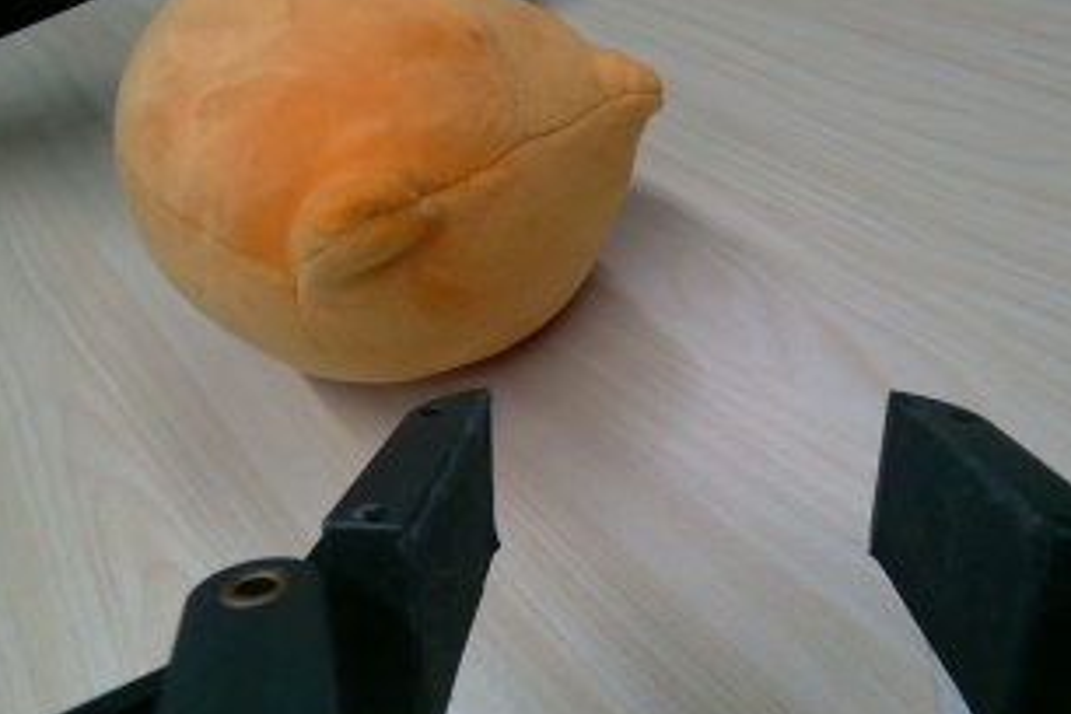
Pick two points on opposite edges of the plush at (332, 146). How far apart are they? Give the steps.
Real size: about 12.2 cm
Endpoints: (133, 53), (589, 267)
Size in the image = sqrt((589 - 133)^2 + (267 - 53)^2) = 504 px
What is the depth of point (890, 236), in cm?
24.6
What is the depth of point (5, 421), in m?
0.250
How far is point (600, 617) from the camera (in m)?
0.179
